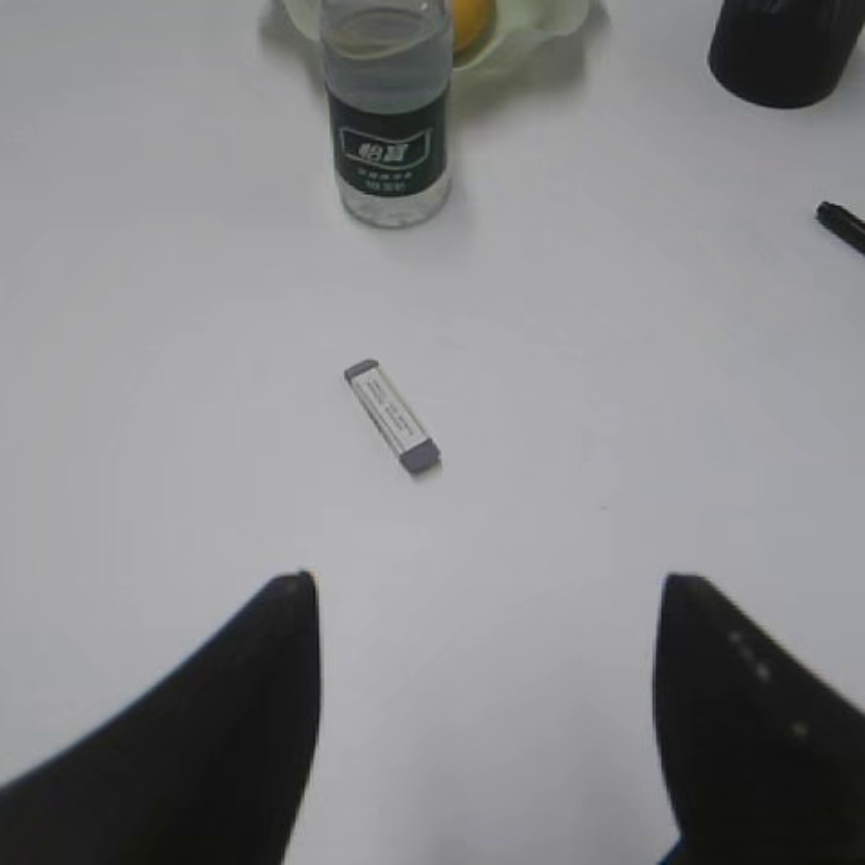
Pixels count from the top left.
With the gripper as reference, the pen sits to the right.
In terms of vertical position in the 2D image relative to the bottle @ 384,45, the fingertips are further down.
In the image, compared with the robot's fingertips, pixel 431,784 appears lower.
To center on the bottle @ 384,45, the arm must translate left.
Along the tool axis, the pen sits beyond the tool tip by 0.365 m.
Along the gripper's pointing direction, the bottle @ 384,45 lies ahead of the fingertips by 0.299 m.
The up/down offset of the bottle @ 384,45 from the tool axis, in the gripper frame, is 0.078 m up.
